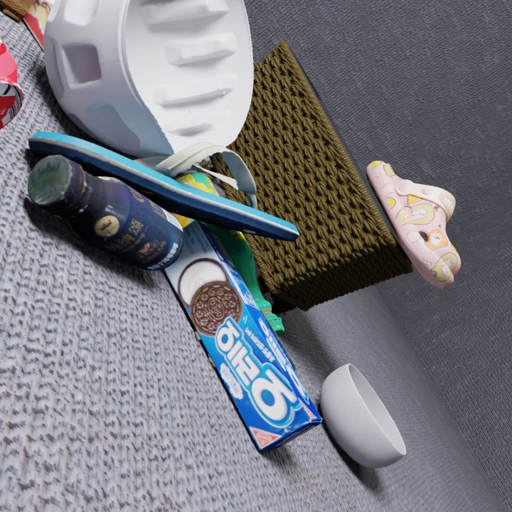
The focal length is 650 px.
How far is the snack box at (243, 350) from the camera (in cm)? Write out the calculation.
Opposite edges: (183, 228), (297, 436)
Actual size ≈ 22.8 cm
Apparent size = √((297 − 183)² + (436 − 228)²) = 237 px
Distance from the camera = focal length × actual size / apparent size = 650 × 22.8 / 237 = 62.5 cm
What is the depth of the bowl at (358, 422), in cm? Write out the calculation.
Opposite edges: (331, 373), (392, 464)
Actual size ≈ 14.0 cm
Apparent size = √((392 − 331)² + (464 − 373)²) = 110 px
Distance from the camera = focal length × actual size / apparent size = 650 × 14.0 / 110 = 82.7 cm
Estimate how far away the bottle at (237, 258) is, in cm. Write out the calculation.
Opposite edges: (185, 173), (279, 334)
Actual size ≈ 20.9 cm
Apparent size = √((279 − 185)² + (334 − 173)²) = 186 px
Distance from the camera = focal length × actual size / apparent size = 650 × 20.9 / 186 = 73.0 cm
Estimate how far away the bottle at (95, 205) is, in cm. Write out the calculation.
Opposite edges: (29, 173), (181, 249)
Actual size ≈ 13.6 cm
Apparent size = √((181 − 29)² + (249 − 173)²) = 170 px
Distance from the camera = focal length × actual size / apparent size = 650 × 13.6 / 170 = 52.0 cm
